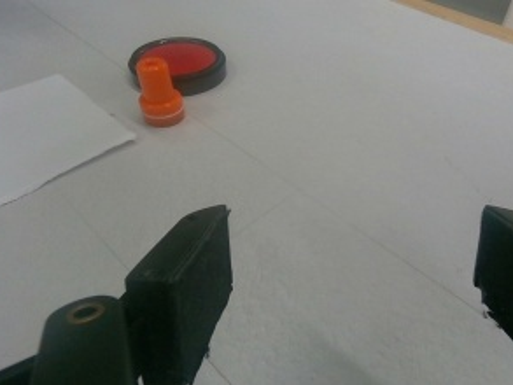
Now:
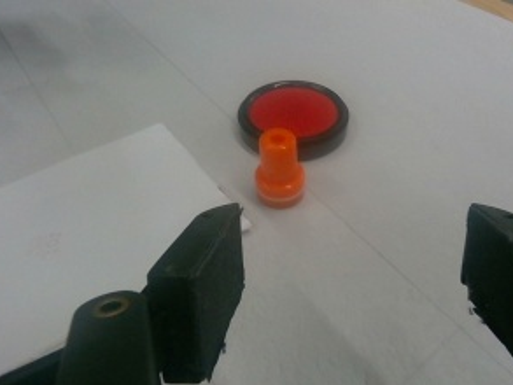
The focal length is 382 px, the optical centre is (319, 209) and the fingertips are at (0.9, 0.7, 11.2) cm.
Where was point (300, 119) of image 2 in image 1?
[182, 62]
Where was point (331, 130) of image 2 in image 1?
[209, 68]
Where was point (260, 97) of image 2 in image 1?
[147, 50]
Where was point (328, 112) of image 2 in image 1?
[207, 57]
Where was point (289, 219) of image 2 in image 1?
[171, 133]
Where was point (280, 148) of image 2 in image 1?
[153, 69]
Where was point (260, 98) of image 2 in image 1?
[147, 51]
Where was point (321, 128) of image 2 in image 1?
[200, 67]
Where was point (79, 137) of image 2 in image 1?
out of view
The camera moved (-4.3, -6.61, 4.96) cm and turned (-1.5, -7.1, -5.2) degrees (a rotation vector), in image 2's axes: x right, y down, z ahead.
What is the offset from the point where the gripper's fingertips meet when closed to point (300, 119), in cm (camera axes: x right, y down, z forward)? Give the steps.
In image 1: (182, 62)
Lens distortion: small
Corrected for the turn = (182, 62) rotated by (1.5, 7.1, 5.2) degrees = (246, 46)
Parallax in y = 46 − 119 = -73 px
Pixels from centre = 46 − 209 = -163 px
Depth = (focal length × move down − pixels from centre × move ahead) / parallax = (382 × (-6.61) − (-163) × 4.96) / (-73) = (-2525.02 − (-808.48)) / (-73) = -1716.54 / (-73) = 23.5 cm
Right of the camera = (x − centre x) × depth / focal length = (300 − 319) × 23.5 / 382 = -1.2 cm
Down from the camera = (y − centre y) × depth / focal length = (119 − 209) × 23.5 / 382 = -5.5 cm
Offset = (right, down, depth) − fingertips = (-1.2, -5.5, 23.5) − (0.9, 0.7, 11.2) = (-2.1, -6.2, 12.3) cm
Between the fingers? no
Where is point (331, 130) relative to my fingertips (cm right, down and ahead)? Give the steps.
In image 1: (209, 68)
Lens distortion: small
Corrected for the turn = (209, 68) rotated by (1.5, 7.1, 5.2) degrees = (271, 53)
Parallax in y = 53 − 130 = -77 px
Pixels from centre = 53 − 209 = -156 px
Depth = (focal length × move down − pixels from centre × move ahead) / parallax = (382 × (-6.61) − (-156) × 4.96) / (-77) = (-2525.02 − (-773.76)) / (-77) = -1751.26 / (-77) = 22.7 cm
Right of the camera = (x − centre x) × depth / focal length = (331 − 319) × 22.7 / 382 = 0.7 cm
Down from the camera = (y − centre y) × depth / focal length = (130 − 209) × 22.7 / 382 = -4.7 cm
Offset = (right, down, depth) − fingertips = (0.7, -4.7, 22.7) − (0.9, 0.7, 11.2) = (-0.2, -5.4, 11.5) cm
Between the fingers? no
